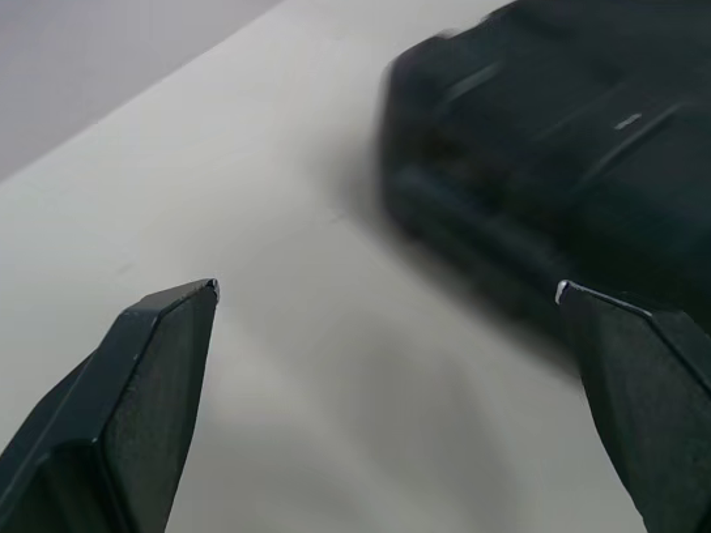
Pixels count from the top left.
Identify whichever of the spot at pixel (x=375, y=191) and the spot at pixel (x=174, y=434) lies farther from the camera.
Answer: The spot at pixel (x=375, y=191)
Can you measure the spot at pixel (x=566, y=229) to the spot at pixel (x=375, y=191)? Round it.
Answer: 3 inches
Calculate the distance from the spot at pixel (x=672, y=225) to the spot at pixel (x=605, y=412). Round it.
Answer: 2 inches
